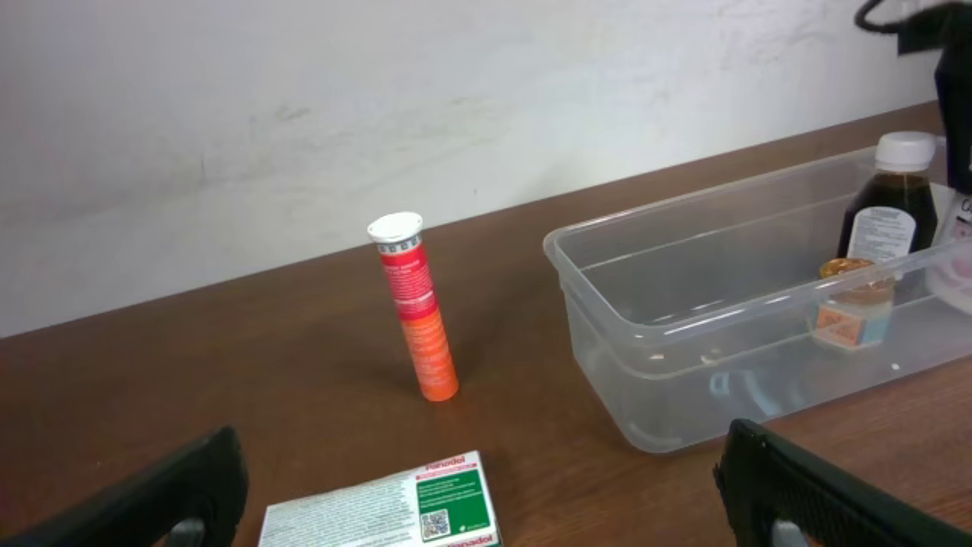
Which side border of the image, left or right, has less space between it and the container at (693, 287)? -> Right.
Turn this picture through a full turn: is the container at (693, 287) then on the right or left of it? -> Right.
